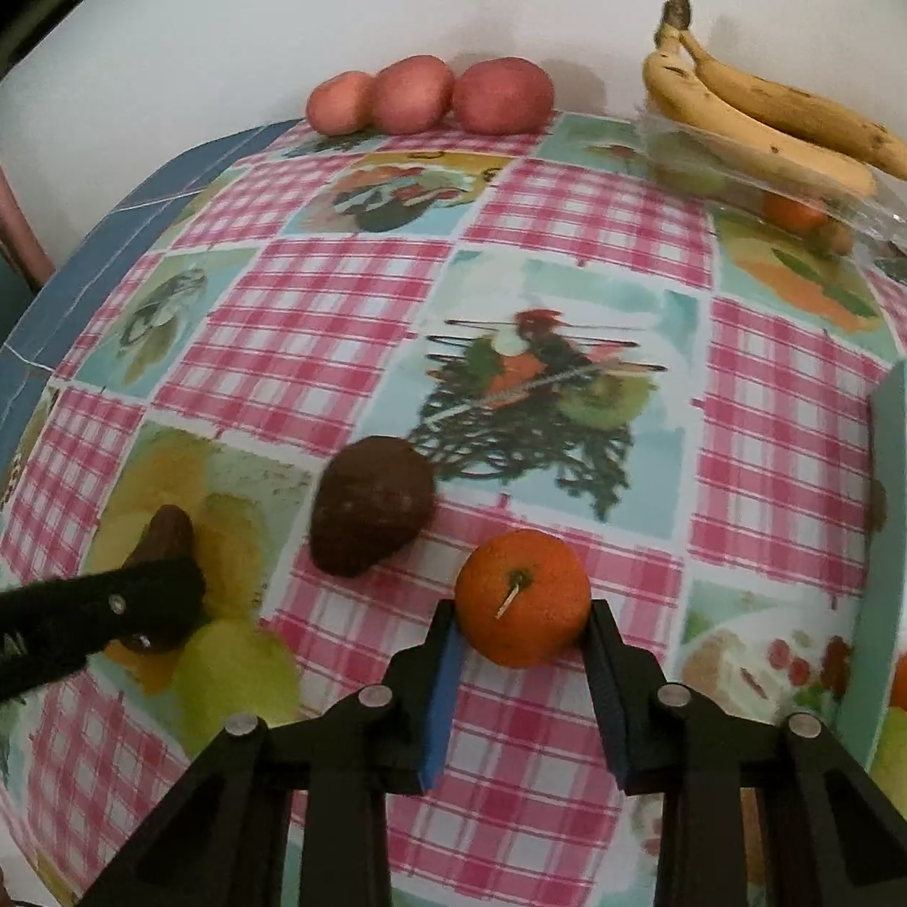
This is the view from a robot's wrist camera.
**If a divider were set up midway between the green fruit near [231, 666] and the orange fruit near [534, 568], which compartment would the green fruit near [231, 666] end up in, from the camera's view: right or left?**
left

**After a horizontal flip of the picture, would the green fruit near [231, 666] sit further to the left or right than the orange fruit near [534, 568]?**
right

